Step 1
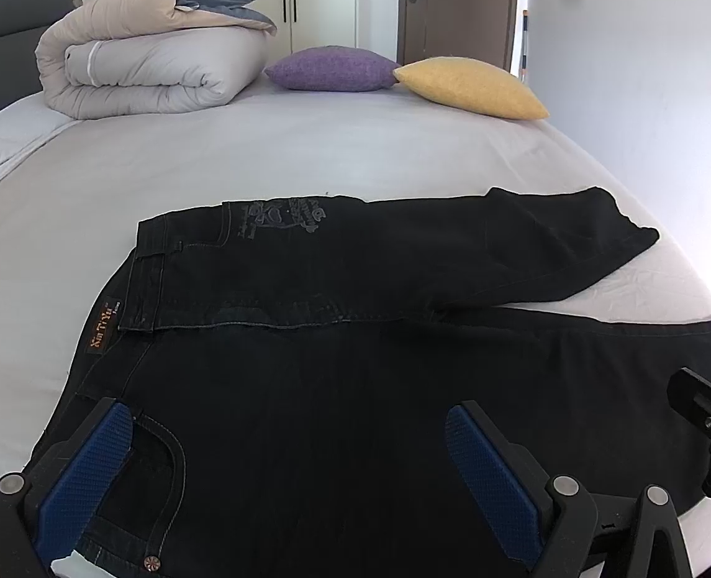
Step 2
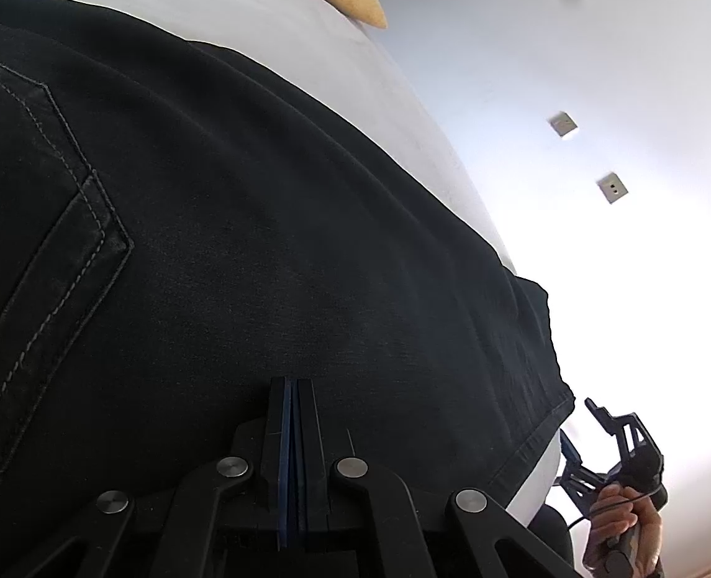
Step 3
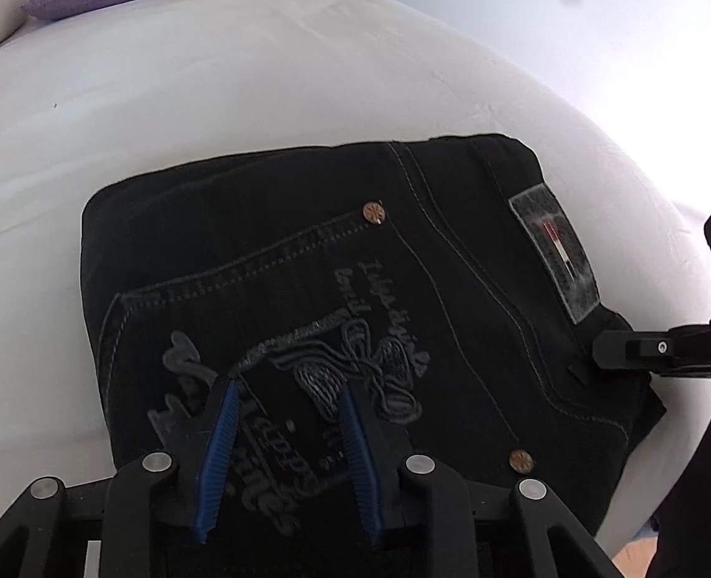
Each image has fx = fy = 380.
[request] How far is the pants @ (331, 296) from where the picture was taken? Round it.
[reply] 17 centimetres
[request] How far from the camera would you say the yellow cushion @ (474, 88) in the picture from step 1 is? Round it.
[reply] 88 centimetres
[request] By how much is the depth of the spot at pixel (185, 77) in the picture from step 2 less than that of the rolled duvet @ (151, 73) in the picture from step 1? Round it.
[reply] 63 centimetres
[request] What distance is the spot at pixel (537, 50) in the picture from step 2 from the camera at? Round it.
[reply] 159 centimetres
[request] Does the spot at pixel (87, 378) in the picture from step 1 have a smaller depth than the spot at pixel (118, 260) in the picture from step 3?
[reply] nope
